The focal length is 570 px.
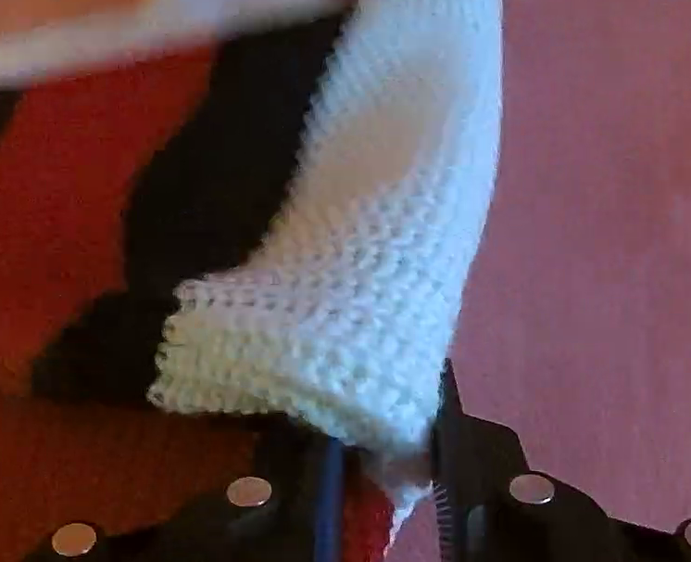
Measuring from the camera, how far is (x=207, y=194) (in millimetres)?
164

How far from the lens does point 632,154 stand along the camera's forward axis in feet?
0.531

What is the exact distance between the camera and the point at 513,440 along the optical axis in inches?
3.73

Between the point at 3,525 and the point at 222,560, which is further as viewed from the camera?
the point at 3,525

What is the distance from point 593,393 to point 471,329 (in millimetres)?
36

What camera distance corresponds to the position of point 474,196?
0.447ft

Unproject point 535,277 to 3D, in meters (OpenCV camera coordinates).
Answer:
(0.051, 0.000, 0.149)

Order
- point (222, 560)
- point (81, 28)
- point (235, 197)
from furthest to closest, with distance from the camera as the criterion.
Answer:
point (81, 28), point (235, 197), point (222, 560)

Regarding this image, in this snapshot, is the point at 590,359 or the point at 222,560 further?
the point at 590,359

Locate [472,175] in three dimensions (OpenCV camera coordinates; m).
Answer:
(0.032, -0.026, 0.138)

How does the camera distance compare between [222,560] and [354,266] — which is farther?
[354,266]

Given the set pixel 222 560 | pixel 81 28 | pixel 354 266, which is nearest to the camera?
pixel 222 560

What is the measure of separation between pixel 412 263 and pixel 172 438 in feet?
0.238

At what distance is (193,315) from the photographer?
0.406 feet

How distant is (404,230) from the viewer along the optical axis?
12.5 cm

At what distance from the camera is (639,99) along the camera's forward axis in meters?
0.172

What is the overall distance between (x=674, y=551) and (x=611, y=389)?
0.222ft

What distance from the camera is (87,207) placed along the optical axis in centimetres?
17.6

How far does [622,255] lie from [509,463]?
84 millimetres

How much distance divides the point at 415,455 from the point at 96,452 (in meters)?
0.084

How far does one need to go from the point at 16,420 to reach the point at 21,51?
0.723 ft

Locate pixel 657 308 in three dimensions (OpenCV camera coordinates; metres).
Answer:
(0.083, 0.009, 0.137)

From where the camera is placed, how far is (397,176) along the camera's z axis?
0.446 ft
